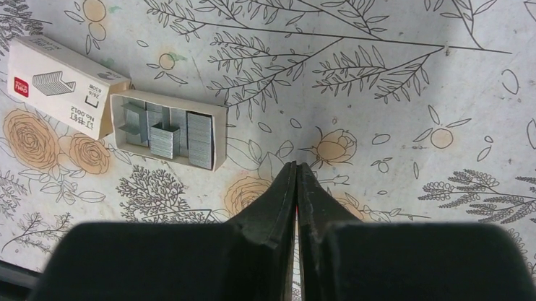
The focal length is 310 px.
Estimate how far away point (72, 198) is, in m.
0.20
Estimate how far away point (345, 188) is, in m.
0.15
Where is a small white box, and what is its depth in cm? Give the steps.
Pixel: (58, 81)
Edge pixels: (9, 57), (108, 107)
Span in pixels = sqrt((108 - 9)^2 + (107 - 57)^2) = 111 px
True span ≈ 5.5 cm
Depth = focal length * true span / span in pixels = 310 * 5.5 / 111 = 15.4 cm
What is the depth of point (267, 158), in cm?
15.7
